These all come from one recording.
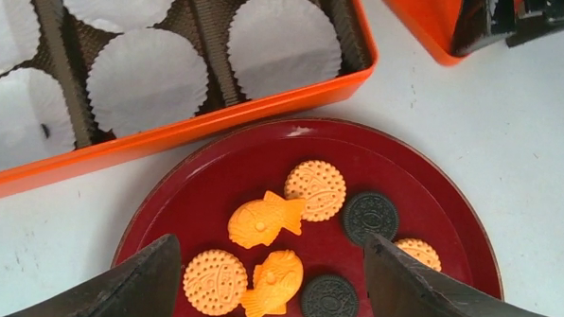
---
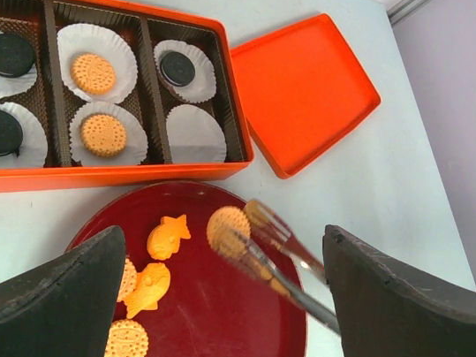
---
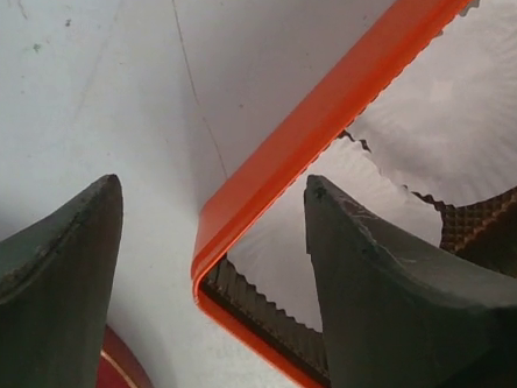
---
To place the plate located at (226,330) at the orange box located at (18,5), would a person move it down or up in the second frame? up
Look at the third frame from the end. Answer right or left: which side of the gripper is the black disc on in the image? right
